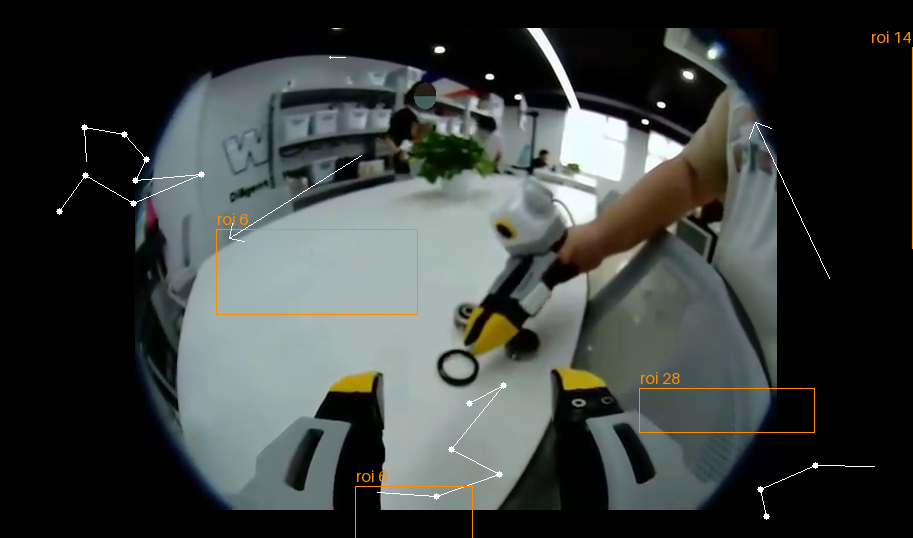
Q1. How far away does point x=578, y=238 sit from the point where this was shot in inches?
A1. 9.0 inches

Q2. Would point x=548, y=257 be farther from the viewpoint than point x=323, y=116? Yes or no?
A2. no

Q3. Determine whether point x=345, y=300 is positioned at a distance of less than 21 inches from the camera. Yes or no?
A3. yes

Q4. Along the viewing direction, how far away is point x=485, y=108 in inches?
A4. 123.5 inches

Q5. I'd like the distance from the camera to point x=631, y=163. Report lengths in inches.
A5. 128.9 inches

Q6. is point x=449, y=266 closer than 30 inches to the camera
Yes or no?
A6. yes

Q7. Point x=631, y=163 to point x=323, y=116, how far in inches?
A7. 221.9 inches

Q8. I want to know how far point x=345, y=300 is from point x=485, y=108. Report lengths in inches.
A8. 169.3 inches

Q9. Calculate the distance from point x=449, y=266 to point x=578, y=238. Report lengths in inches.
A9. 9.8 inches

